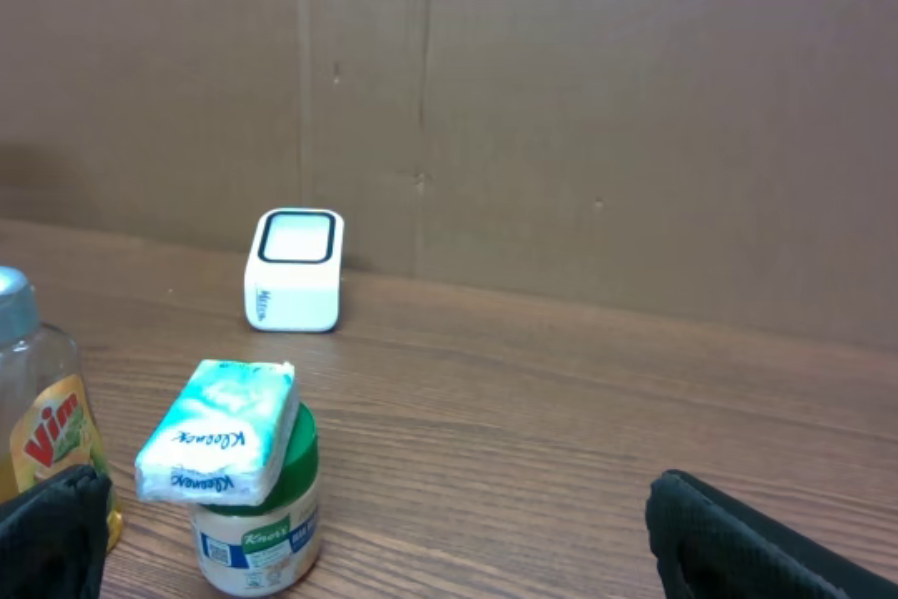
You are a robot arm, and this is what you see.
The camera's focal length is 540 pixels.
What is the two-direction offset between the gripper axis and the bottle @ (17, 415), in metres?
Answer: Aligning the claw with the bottle @ (17, 415) in the tool frame takes 0.166 m left and 0.074 m down.
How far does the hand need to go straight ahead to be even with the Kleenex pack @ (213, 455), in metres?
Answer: 0.094 m in the pointing direction.
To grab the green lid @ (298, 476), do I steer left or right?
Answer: left
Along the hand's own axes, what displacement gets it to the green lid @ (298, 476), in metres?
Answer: The TCP reaches the green lid @ (298, 476) after a tool-frame translation of 0.044 m left, 0.109 m down and 0.122 m forward.
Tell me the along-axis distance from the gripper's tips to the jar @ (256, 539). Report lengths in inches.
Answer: The jar @ (256, 539): 4.3 in.
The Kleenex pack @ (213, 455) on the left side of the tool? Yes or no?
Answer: Yes.
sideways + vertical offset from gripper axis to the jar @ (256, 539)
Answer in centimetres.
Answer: The sideways and vertical offset from the gripper's axis to the jar @ (256, 539) is 6.3 cm left and 13.5 cm down.
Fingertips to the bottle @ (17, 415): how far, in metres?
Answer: 0.217 m in a straight line.
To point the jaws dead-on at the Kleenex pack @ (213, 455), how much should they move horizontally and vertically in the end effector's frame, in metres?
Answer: The gripper should go 0.070 m left and 0.073 m down.
